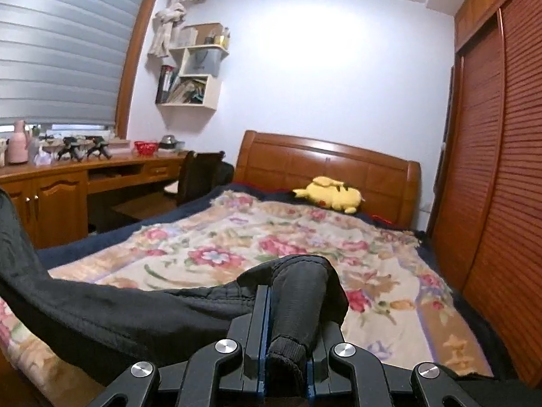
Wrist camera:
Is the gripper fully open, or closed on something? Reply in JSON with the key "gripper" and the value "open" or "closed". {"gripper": "closed"}
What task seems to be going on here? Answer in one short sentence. The gripper seems to be handling a dark piece of clothing over the bed.
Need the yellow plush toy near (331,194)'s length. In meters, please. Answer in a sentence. It measures roughly 0.41 m.
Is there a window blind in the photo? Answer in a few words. Yes, there is one.
